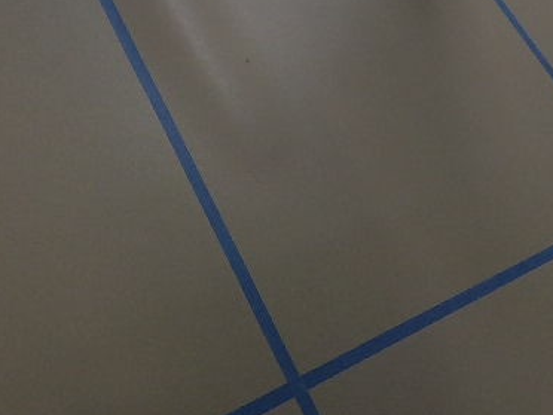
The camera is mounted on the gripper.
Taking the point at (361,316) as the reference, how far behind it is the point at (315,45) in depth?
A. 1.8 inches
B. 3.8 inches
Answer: B
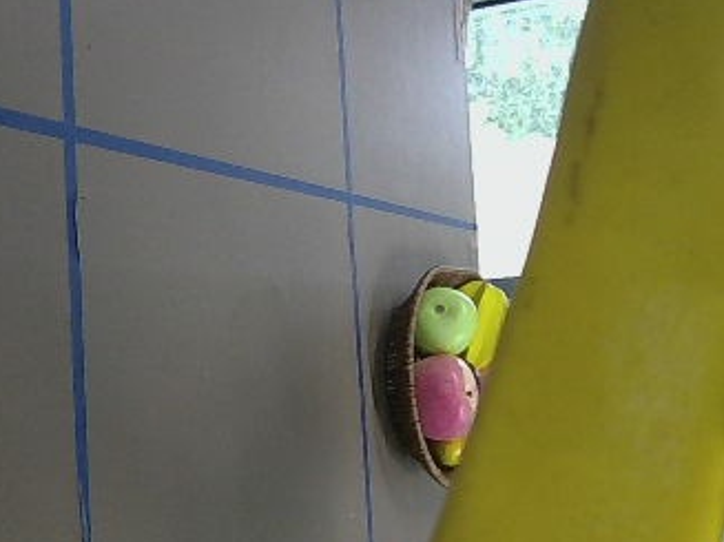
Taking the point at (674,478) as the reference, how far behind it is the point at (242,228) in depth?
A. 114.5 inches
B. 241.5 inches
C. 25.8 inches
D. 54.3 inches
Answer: C
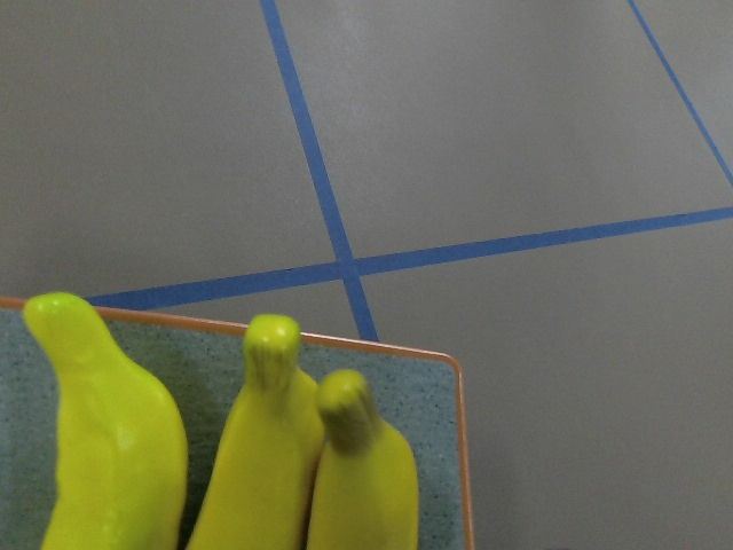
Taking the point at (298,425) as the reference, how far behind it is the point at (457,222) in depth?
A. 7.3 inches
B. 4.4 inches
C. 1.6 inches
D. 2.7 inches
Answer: A
